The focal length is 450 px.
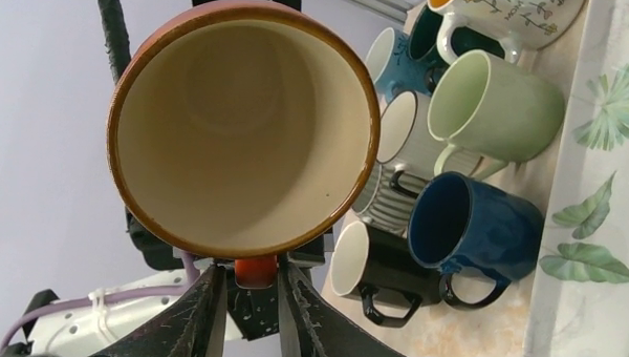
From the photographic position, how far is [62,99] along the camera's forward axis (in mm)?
728

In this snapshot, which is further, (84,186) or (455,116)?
(84,186)

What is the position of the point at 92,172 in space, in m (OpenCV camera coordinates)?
(-0.381, -0.011, 0.743)

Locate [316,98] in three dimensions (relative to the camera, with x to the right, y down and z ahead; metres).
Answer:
(0.000, -0.021, 0.125)

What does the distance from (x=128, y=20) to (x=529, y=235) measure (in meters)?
0.691

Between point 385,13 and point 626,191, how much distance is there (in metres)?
0.634

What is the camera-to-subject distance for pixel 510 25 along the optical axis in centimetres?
47.0

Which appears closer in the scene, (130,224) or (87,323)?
(130,224)

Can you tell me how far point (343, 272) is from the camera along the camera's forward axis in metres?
0.493

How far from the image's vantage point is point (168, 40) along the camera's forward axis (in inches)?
3.80

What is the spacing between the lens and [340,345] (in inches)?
3.16

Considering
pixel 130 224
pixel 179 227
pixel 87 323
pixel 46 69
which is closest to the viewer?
pixel 179 227

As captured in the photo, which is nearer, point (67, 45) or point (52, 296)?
point (52, 296)

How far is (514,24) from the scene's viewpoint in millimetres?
470

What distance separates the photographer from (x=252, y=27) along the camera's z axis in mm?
113

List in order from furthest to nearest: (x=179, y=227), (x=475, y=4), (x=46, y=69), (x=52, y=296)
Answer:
(x=46, y=69), (x=475, y=4), (x=52, y=296), (x=179, y=227)

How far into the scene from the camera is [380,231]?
1.584 feet

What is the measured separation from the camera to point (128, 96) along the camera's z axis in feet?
0.330

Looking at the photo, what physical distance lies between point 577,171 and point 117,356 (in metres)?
0.412

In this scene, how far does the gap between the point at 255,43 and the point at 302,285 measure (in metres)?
0.063

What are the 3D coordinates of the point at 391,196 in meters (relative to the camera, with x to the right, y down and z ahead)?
(0.089, 0.022, 0.549)

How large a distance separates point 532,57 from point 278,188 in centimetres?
46.6

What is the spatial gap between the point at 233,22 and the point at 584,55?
1.351ft
